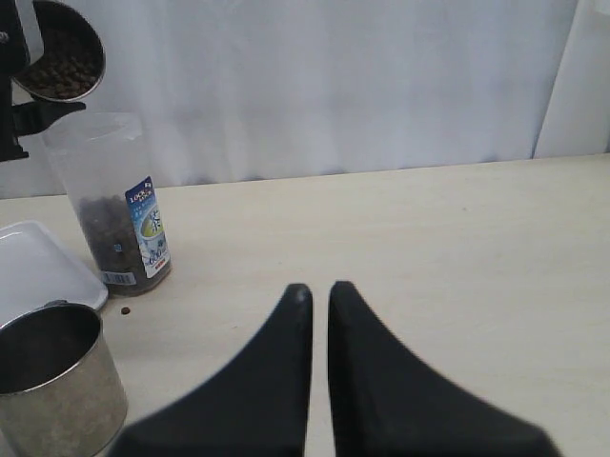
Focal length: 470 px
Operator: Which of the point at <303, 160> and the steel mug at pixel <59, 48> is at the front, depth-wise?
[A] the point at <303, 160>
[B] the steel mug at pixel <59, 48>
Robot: [B]
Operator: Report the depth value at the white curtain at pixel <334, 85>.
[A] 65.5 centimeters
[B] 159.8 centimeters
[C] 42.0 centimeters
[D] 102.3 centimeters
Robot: [A]
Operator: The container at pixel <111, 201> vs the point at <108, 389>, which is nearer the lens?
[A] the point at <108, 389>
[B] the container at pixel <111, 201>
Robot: [A]
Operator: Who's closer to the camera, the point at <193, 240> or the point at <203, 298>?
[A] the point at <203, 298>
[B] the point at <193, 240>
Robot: [A]
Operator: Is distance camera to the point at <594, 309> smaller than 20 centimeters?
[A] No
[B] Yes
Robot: [A]
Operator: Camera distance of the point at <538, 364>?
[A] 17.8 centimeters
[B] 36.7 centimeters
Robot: [B]
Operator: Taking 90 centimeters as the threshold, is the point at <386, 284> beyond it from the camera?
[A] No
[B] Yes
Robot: [A]
